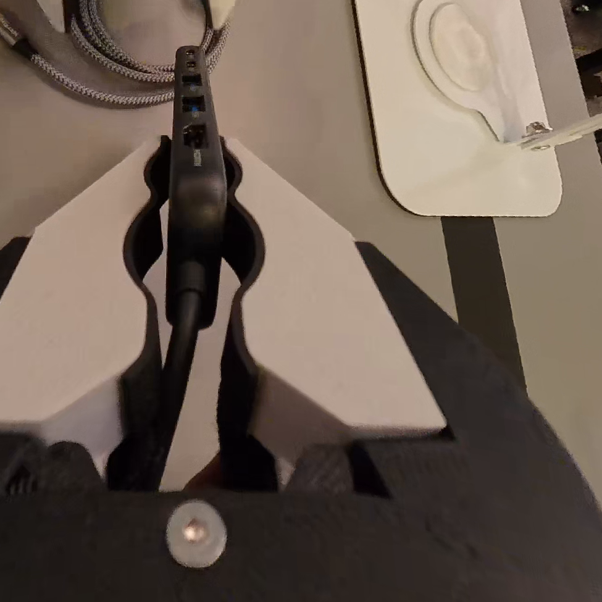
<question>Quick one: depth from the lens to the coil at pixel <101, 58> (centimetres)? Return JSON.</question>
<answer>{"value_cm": 19.7}</answer>
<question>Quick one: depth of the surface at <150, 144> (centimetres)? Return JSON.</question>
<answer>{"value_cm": 11.4}</answer>
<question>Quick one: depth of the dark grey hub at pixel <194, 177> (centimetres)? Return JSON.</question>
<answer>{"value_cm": 9.3}</answer>
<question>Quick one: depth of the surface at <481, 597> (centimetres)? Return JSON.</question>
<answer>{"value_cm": 5.7}</answer>
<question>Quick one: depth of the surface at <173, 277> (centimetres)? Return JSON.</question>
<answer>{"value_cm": 9.8}</answer>
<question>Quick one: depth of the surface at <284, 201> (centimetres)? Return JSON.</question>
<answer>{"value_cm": 10.5}</answer>
